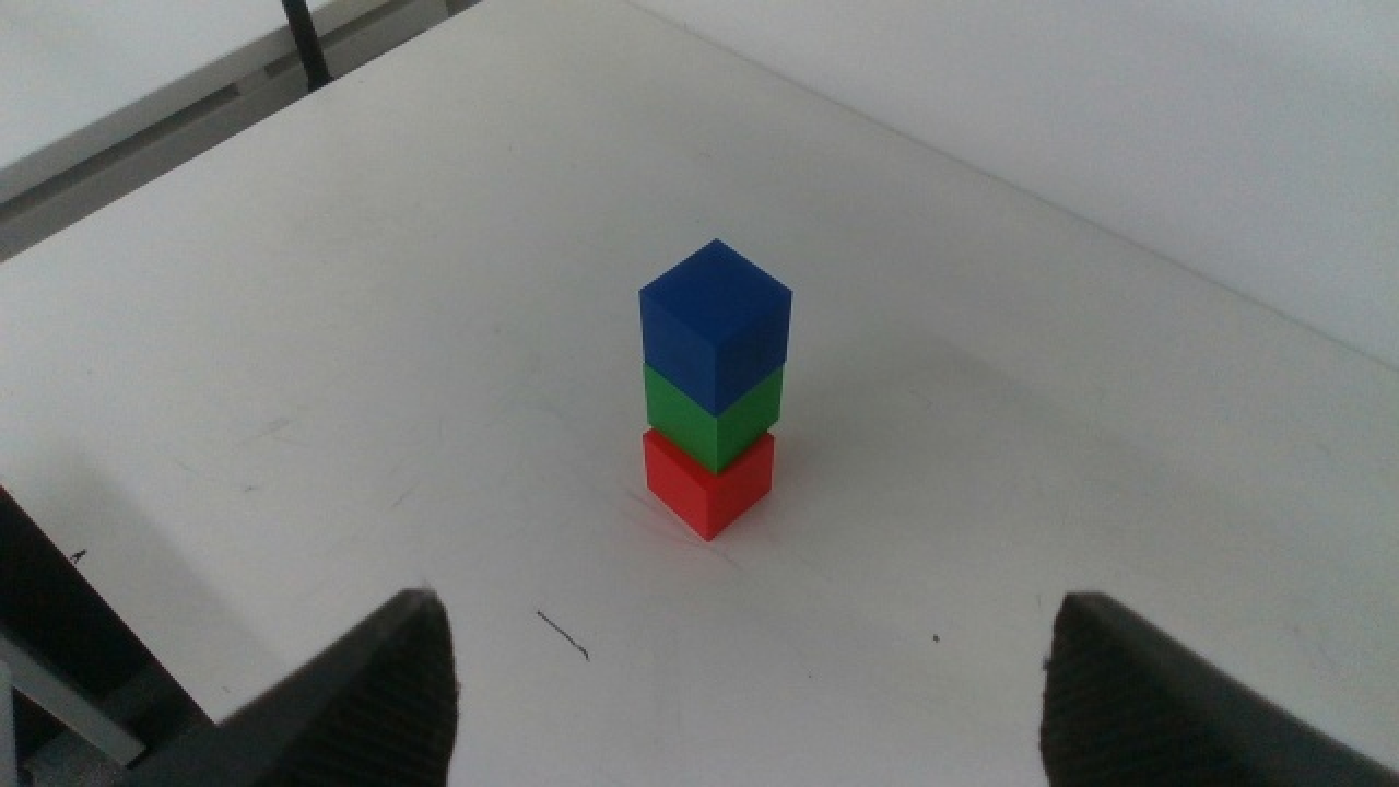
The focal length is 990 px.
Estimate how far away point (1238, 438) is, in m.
0.589
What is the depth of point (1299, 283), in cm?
63.7
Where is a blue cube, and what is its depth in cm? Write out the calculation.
Pixel: (715, 307)
Edge pixels: (659, 279), (773, 371)
Apparent span = √((773 - 659)² + (371 - 279)²) = 146 px
Actual span ≈ 7.0 cm
Depth = focal length × actual span / apparent span = 990 × 7.0 / 146 = 47.5 cm
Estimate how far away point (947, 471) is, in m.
0.568
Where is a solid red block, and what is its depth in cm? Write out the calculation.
Pixel: (707, 499)
Edge pixels: (649, 485), (767, 488)
Apparent span = √((767 - 649)² + (488 - 485)²) = 118 px
Actual span ≈ 6.5 cm
Depth = focal length × actual span / apparent span = 990 × 6.5 / 118 = 54.5 cm
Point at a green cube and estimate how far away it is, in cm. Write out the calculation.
Pixel: (711, 438)
Edge pixels: (647, 418), (774, 420)
Apparent span = √((774 - 647)² + (420 - 418)²) = 127 px
Actual span ≈ 6.6 cm
Depth = focal length × actual span / apparent span = 990 × 6.6 / 127 = 51.4 cm
